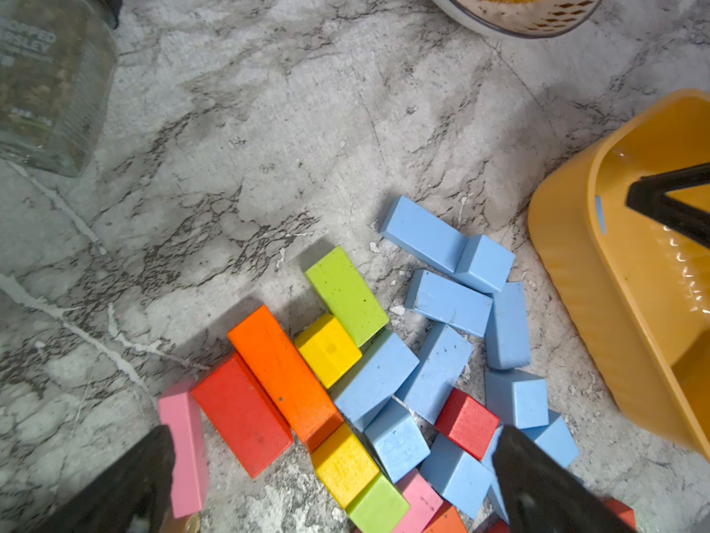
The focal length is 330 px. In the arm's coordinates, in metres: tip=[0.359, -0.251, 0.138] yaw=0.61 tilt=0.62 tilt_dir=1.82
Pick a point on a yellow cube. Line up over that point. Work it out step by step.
Yellow cube: pixel (329, 351)
Spot straight below the gripper: (284, 363)
Gap right in the picture ≈ 0.025 m
Gap up in the picture ≈ 0.008 m
Picture right, in the arm's axes = (cos(yaw), sin(yaw)) = (cos(0.61), sin(0.61)) = (0.820, 0.573)
Picture up, in the arm's axes = (-sin(yaw), cos(yaw)) = (-0.573, 0.820)
Move = gap right × picture right + gap up × picture up = 0.025 × (0.820, 0.573) + 0.008 × (-0.573, 0.820) = (0.016, 0.021) m
Target = tip + move = (0.359, -0.251) + (0.016, 0.021) = (0.375, -0.230) m
Distance to move = √(0.016² + 0.021²) = 0.026 m
Lined up before the move (within 0.02 m)? 0.026 ≥ 0.02, so no
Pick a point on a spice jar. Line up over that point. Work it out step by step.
Spice jar: pixel (32, 106)
Spot straight below the gripper: (284, 363)
Gap right in the picture ≈ -0.126 m
Gap up in the picture ≈ 0.123 m
Picture right, in the arm's axes = (cos(yaw), sin(yaw)) = (cos(0.61), sin(0.61)) = (0.820, 0.573)
Picture up, in the arm's axes = (-sin(yaw), cos(yaw)) = (-0.573, 0.820)
Move = gap right × picture right + gap up × picture up = -0.126 × (0.820, 0.573) + 0.123 × (-0.573, 0.820) = (-0.174, 0.029) m
Target = tip + move = (0.359, -0.251) + (-0.174, 0.029) = (0.185, -0.222) m
Distance to move = √((-0.174)² + 0.029²) = 0.176 m
Lined up before the move (within 0.02 m)? 0.176 ≥ 0.02, so no
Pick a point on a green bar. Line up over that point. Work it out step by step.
Green bar: pixel (335, 278)
Spot straight below the gripper: (284, 363)
Gap right in the picture ≈ 0.033 m
Gap up in the picture ≈ 0.049 m
Picture right, in the arm's axes = (cos(yaw), sin(yaw)) = (cos(0.61), sin(0.61)) = (0.820, 0.573)
Picture up, in the arm's axes = (-sin(yaw), cos(yaw)) = (-0.573, 0.820)
Move = gap right × picture right + gap up × picture up = 0.033 × (0.820, 0.573) + 0.049 × (-0.573, 0.820) = (-0.001, 0.059) m
Target = tip + move = (0.359, -0.251) + (-0.001, 0.059) = (0.358, -0.192) m
Distance to move = √((-0.001)² + 0.059²) = 0.059 m
Lined up before the move (within 0.02 m)? 0.059 ≥ 0.02, so no
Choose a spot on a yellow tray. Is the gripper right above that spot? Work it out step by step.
Yellow tray: pixel (675, 316)
Spot straight below the gripper: (284, 363)
Gap right in the picture ≈ 0.353 m
Gap up in the picture ≈ 0.021 m
Picture right, in the arm's axes = (cos(yaw), sin(yaw)) = (cos(0.61), sin(0.61)) = (0.820, 0.573)
Picture up, in the arm's axes = (-sin(yaw), cos(yaw)) = (-0.573, 0.820)
Move = gap right × picture right + gap up × picture up = 0.353 × (0.820, 0.573) + 0.021 × (-0.573, 0.820) = (0.277, 0.219) m
Target = tip + move = (0.359, -0.251) + (0.277, 0.219) = (0.636, -0.032) m
Distance to move = √(0.277² + 0.219²) = 0.353 m
Lined up (within 0.02 m)? 0.353 ≥ 0.02, so no
